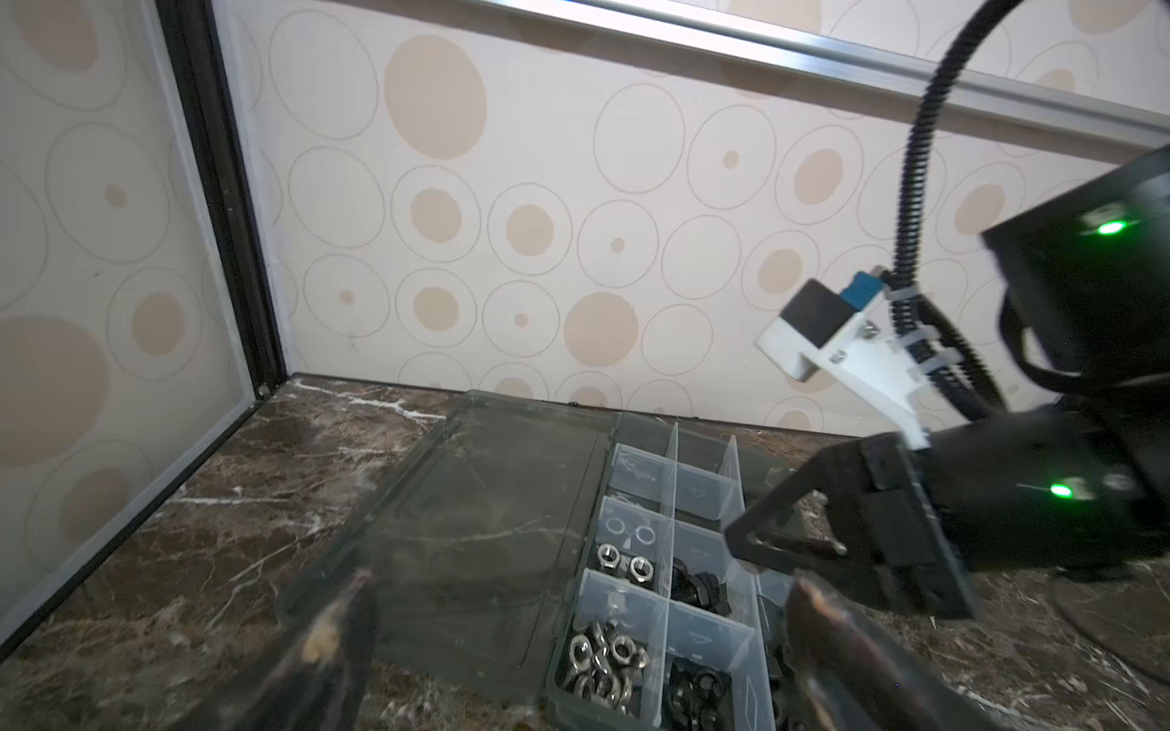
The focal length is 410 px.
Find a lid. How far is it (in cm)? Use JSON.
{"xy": [469, 534], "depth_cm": 37.9}
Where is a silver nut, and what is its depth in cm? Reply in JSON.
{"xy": [640, 565], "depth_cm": 37.6}
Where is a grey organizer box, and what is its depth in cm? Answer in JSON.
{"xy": [668, 496], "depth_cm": 40.7}
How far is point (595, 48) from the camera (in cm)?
42.5
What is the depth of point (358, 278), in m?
0.523
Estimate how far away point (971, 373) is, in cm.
19.9
